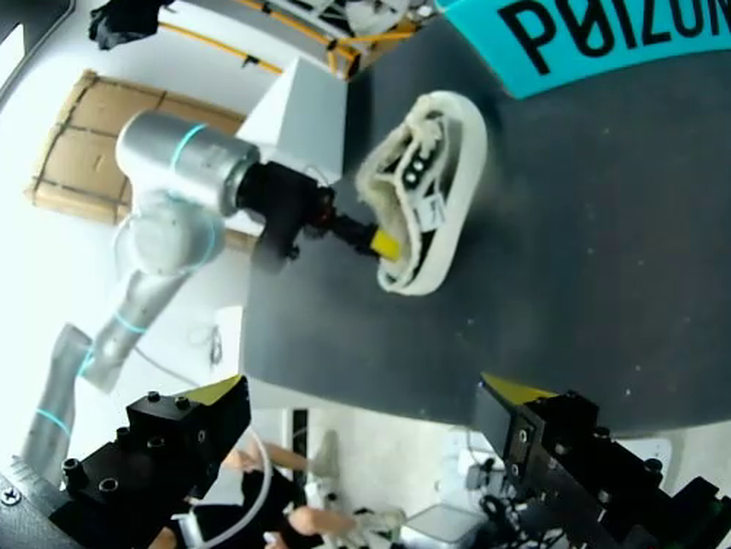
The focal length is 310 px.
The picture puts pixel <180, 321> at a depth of 135 centimetres.
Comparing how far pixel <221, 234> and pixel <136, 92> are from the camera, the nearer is pixel <221, 234>.
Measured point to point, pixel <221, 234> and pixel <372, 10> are 244 centimetres apart.
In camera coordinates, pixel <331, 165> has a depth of 55 centimetres.
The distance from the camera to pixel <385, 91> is 51 centimetres.
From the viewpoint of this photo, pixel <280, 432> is 165 centimetres away.
